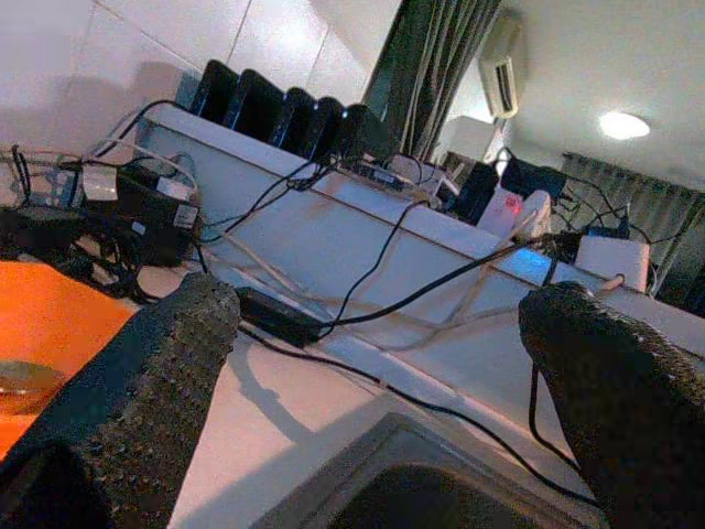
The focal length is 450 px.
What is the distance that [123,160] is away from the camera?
781 mm

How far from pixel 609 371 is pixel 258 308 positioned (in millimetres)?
553

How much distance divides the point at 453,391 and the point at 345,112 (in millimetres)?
429

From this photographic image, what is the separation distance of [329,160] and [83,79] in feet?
1.403

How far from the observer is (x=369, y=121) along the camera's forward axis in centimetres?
68.7

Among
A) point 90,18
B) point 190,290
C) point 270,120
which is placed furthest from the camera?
point 270,120

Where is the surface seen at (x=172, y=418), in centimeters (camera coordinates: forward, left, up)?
(6.9, 2.8, -2.5)

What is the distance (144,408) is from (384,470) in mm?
392

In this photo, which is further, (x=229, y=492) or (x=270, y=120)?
(x=270, y=120)

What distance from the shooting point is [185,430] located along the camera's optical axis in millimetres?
73

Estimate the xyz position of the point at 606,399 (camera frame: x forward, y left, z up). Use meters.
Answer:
(0.075, -0.043, -0.024)

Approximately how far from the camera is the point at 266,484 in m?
0.324

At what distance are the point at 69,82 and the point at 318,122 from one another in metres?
0.376

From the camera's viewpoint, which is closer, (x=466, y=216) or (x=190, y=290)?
(x=190, y=290)

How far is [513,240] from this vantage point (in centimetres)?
54.8

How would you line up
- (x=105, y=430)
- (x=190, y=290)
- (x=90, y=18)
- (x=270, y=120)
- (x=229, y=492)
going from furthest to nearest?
(x=270, y=120)
(x=90, y=18)
(x=229, y=492)
(x=190, y=290)
(x=105, y=430)

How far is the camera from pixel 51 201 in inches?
27.61

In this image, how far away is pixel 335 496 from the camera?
0.344 m

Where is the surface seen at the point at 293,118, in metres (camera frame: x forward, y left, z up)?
(0.743, 0.095, 0.230)

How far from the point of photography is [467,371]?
0.548m

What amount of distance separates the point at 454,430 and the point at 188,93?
2.447ft

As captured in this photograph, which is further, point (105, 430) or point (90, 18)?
point (90, 18)

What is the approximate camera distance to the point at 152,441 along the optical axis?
63mm
